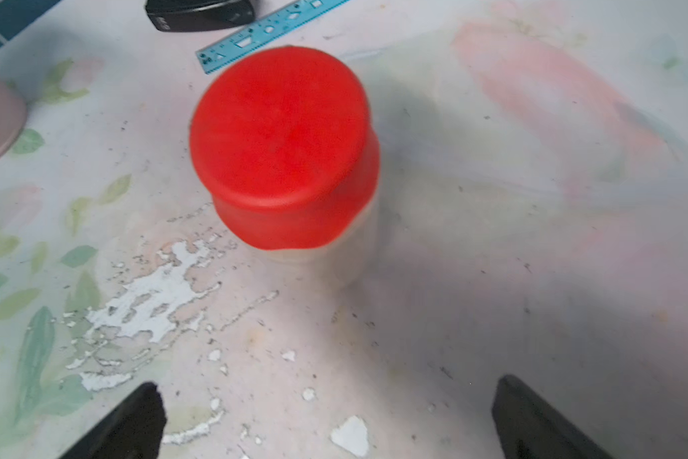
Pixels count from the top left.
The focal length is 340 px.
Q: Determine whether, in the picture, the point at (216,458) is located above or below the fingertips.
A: In the picture, the point at (216,458) is below the fingertips.
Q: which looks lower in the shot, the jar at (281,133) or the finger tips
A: The finger tips are lower in the shot.
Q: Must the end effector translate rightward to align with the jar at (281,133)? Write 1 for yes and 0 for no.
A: 0
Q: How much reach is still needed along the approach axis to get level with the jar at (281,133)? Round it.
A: 5 centimeters more.
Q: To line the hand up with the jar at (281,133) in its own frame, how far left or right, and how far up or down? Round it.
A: Shift 1 centimeter left and 6 centimeters up.
